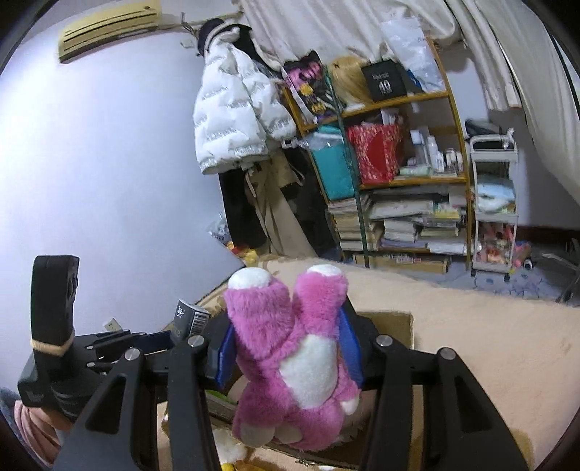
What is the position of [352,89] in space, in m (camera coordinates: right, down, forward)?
(0.260, -0.621, 0.741)

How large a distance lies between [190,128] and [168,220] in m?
0.565

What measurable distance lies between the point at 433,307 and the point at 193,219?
4.012ft

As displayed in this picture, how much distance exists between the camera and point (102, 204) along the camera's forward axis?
2.852 feet

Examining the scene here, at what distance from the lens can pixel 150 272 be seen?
106.7cm

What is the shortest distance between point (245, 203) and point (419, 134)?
0.872 m

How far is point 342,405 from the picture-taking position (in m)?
0.087

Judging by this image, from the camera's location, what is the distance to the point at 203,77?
0.770 m

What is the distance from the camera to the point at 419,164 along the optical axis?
2.573 ft

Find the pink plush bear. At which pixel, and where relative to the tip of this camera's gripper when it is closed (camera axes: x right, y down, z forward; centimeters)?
(294, 359), offset (0.1, 1.4, -4.4)

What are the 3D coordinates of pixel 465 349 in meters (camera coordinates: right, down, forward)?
(0.229, 0.142, 0.196)

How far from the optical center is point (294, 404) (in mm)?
80

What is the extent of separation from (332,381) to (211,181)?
1.325 meters

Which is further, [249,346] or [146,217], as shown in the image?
[146,217]

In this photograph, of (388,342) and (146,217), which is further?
(146,217)

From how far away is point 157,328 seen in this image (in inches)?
42.90

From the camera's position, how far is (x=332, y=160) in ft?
2.898

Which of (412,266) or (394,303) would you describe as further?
(412,266)
